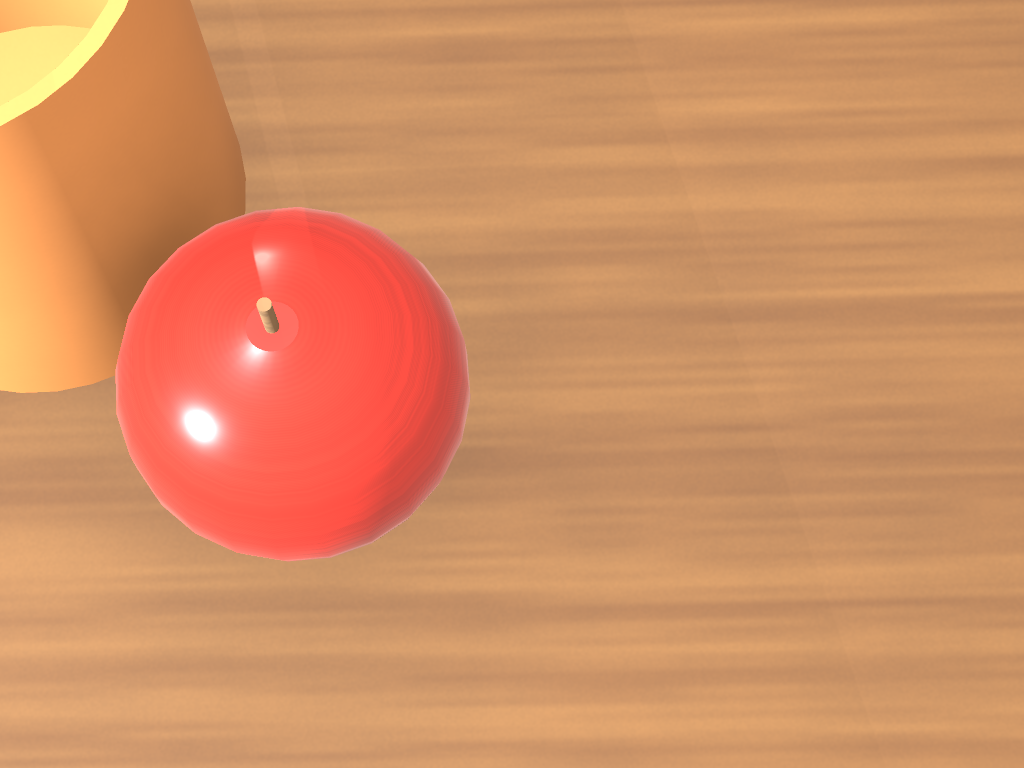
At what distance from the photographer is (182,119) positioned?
499 millimetres

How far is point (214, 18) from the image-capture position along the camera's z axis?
0.575 m

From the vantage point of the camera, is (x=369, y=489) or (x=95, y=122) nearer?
(x=95, y=122)

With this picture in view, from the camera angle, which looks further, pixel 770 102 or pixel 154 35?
pixel 770 102

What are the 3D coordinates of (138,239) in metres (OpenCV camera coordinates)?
(-0.065, -0.025, 0.509)

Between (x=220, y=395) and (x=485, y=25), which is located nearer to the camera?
(x=220, y=395)

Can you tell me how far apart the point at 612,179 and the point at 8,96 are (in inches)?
4.63

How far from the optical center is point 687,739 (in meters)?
0.521

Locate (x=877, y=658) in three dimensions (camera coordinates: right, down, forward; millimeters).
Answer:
(65, 49, 524)

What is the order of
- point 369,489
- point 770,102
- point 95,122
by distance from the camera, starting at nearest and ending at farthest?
point 95,122
point 369,489
point 770,102

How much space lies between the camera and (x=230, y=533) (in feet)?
1.648

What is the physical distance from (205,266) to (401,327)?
0.115ft

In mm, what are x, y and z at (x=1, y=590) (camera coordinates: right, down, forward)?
(-93, 38, 537)

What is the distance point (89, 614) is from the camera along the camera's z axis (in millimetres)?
535

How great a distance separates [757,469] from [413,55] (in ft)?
0.350

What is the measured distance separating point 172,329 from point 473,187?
0.086m

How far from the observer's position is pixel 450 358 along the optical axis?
505 millimetres

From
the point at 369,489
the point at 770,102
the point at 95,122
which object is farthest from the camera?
the point at 770,102

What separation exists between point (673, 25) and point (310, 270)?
110 mm

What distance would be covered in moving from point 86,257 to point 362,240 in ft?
0.155

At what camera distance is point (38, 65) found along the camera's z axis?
56.8 centimetres

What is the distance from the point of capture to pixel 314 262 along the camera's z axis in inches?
19.54

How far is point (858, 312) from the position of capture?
54.7 cm
